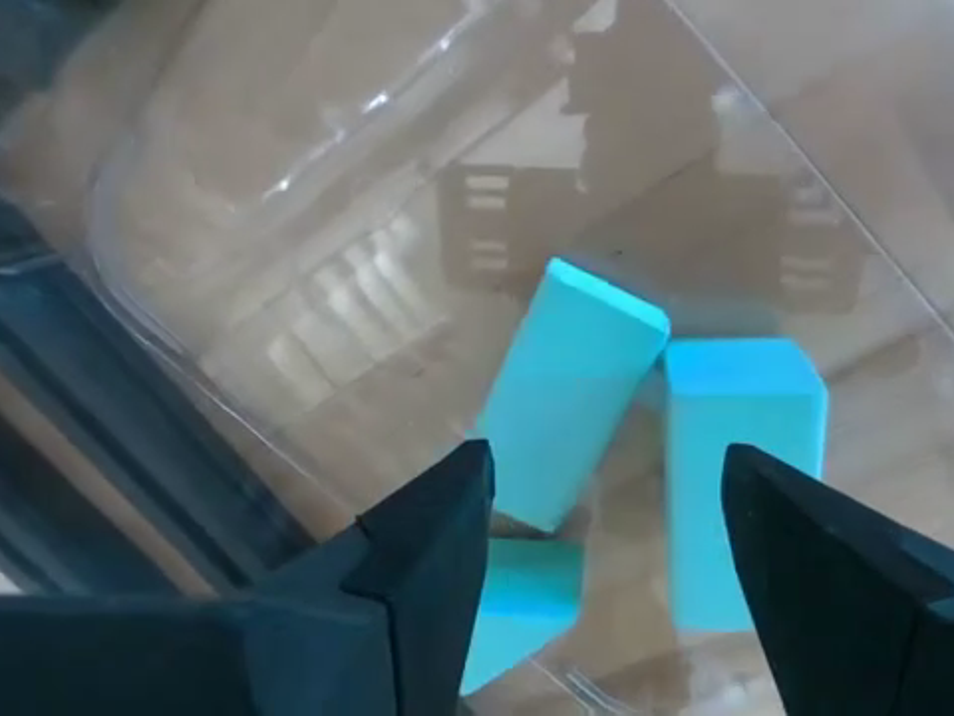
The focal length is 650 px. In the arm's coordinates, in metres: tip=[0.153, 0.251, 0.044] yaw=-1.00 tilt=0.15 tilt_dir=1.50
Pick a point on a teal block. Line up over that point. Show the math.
Teal block: at (591, 339)
Where the gripper would land: (615, 404)
Error right in the picture ~ -0.006 m
Error up in the picture ~ 0.015 m
Picture right, in the arm's axes = (cos(yaw), sin(yaw)) = (cos(-1.00), sin(-1.00)) = (0.540, -0.841)
Picture up, in the arm's axes = (-sin(yaw), cos(yaw)) = (0.841, 0.540)
Move = error right * picture right + error up * picture up = -0.006 * (0.540, -0.841) + 0.015 * (0.841, 0.540) = (0.009, 0.013) m
Target = tip + move = (0.153, 0.251) + (0.009, 0.013) = (0.162, 0.264) m
Distance to move = sqrt(0.009**2 + 0.013**2) = 0.016 m
Lined up before the move (within 0.02 m)? 0.016 < 0.02, so yes
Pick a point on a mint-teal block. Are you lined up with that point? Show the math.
Mint-teal block: at (533, 587)
Where the gripper would land: (615, 404)
Error right in the picture ~ -0.020 m
Error up in the picture ~ -0.049 m
Picture right, in the arm's axes = (cos(yaw), sin(yaw)) = (cos(-1.00), sin(-1.00)) = (0.540, -0.841)
Picture up, in the arm's axes = (-sin(yaw), cos(yaw)) = (0.841, 0.540)
Move = error right * picture right + error up * picture up = -0.020 * (0.540, -0.841) + (-0.049) * (0.841, 0.540) = (-0.052, -0.010) m
Target = tip + move = (0.153, 0.251) + (-0.052, -0.010) = (0.101, 0.241) m
Distance to move = sqrt((-0.052)**2 + (-0.010)**2) = 0.053 m
Lined up (within 0.02 m)? 0.053 >= 0.02, so no
